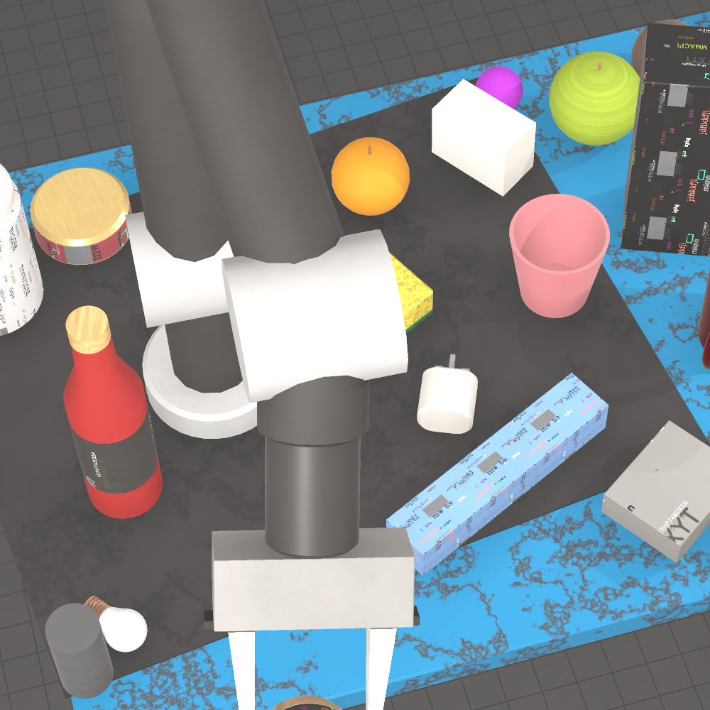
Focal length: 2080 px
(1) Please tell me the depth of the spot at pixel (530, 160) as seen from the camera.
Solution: Approximately 1.82 meters.
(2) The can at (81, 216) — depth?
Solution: It's 1.77 meters away.
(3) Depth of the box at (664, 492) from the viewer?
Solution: Estimated at 1.61 meters.
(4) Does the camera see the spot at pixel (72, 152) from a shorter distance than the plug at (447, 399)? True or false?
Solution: false
